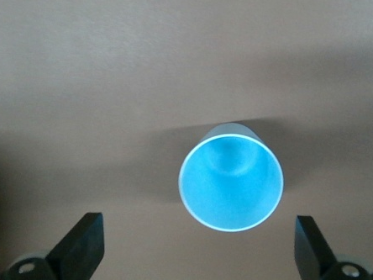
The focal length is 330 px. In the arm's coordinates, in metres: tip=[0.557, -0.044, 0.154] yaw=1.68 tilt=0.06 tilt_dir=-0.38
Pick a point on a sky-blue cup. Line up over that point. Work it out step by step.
Sky-blue cup: pixel (232, 175)
Spot straight below the gripper: (214, 149)
Error right in the picture: about 0.016 m
Error up in the picture: about -0.027 m
Picture right, in the arm's axes = (cos(yaw), sin(yaw)) = (cos(1.68), sin(1.68)) = (-0.109, 0.994)
Picture up, in the arm's axes = (-sin(yaw), cos(yaw)) = (-0.994, -0.109)
Move = error right * picture right + error up * picture up = 0.016 * (-0.109, 0.994) + (-0.027) * (-0.994, -0.109) = (0.025, 0.019) m
Target = tip + move = (0.557, -0.044) + (0.025, 0.019) = (0.582, -0.025) m
Distance to move = sqrt(0.025^2 + 0.019^2) = 0.031 m
Lined up to begin with (within 0.02 m)? 0.031 >= 0.02, so no
